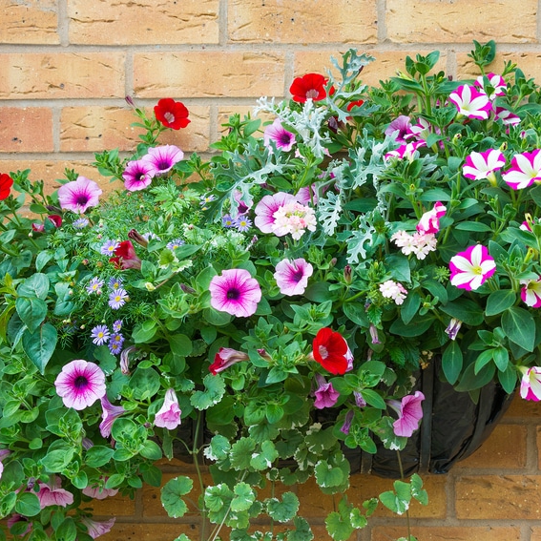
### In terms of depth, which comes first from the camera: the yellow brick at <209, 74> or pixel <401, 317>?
pixel <401, 317>

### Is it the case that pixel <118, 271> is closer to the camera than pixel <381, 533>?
yes

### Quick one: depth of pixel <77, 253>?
4.2 ft

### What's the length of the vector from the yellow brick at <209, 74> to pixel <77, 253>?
1.2 ft

